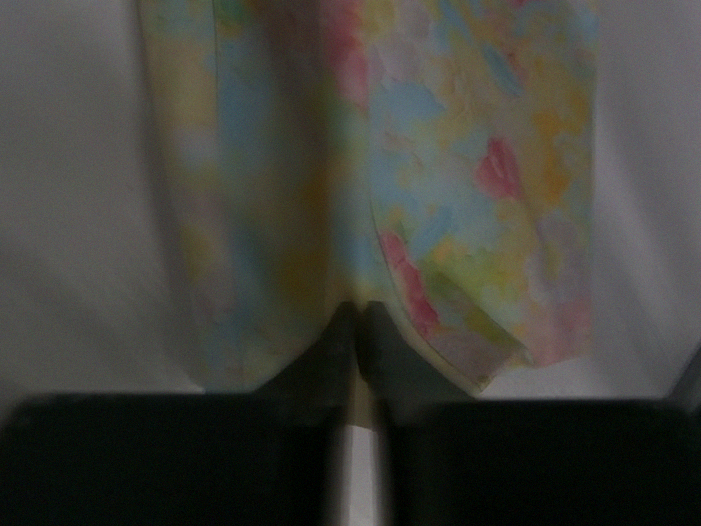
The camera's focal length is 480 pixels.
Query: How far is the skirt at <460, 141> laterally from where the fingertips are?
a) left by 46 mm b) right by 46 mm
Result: b
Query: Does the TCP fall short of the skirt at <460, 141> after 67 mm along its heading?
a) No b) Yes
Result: b
